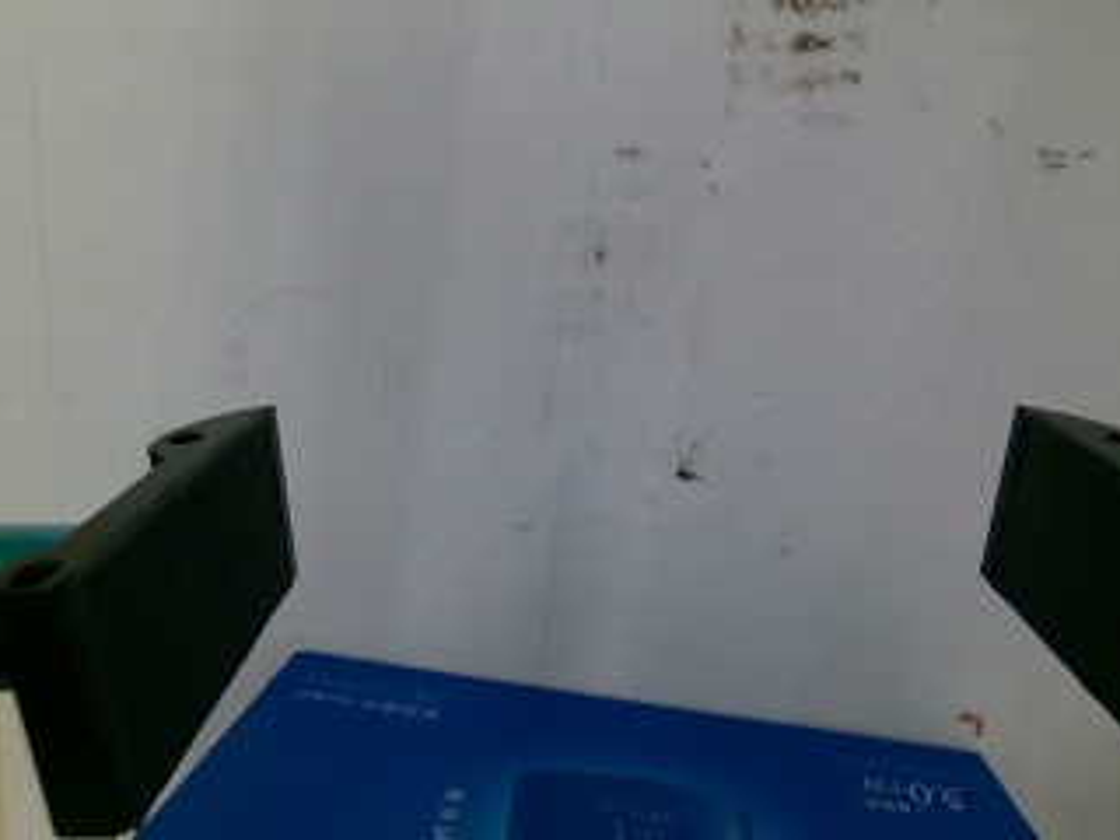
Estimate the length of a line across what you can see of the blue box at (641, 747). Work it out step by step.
True span ≈ 23.6 cm
Endpoints: (215, 747), (936, 747)
Span in pixels = 936 - 215 = 721 px
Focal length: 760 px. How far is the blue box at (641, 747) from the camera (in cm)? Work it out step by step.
Depth = focal length × true span / span in pixels = 760 × 23.6 / 721 = 24.9 cm
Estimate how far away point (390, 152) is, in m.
0.23
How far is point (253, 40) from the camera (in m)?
0.23
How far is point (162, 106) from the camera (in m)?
0.24
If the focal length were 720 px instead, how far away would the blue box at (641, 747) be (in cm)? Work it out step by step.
Depth = focal length × true span / span in pixels = 720 × 23.6 / 721 = 23.6 cm
